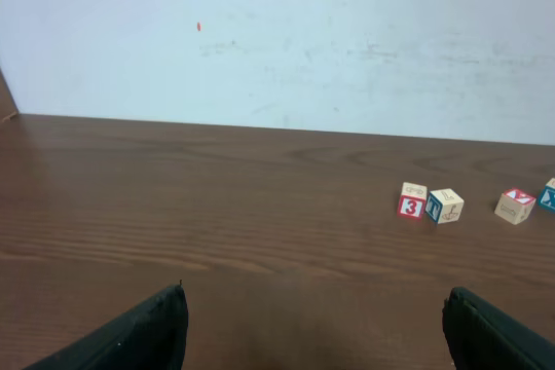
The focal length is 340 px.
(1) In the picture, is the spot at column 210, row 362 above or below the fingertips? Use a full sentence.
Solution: The spot at column 210, row 362 appears below the fingertips in the picture.
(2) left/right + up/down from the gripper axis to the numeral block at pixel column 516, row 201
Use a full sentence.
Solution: To center the numeral block at pixel column 516, row 201 on the tool axis, the gripper moves 239 millimetres to the right and 120 millimetres down.
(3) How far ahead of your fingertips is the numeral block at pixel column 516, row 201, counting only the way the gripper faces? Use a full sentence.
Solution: In the pointing direction, the distance still to close between the jaws and the numeral block at pixel column 516, row 201 is 278 millimetres.
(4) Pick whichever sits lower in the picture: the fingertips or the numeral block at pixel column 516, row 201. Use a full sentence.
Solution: The fingertips are lower in the picture.
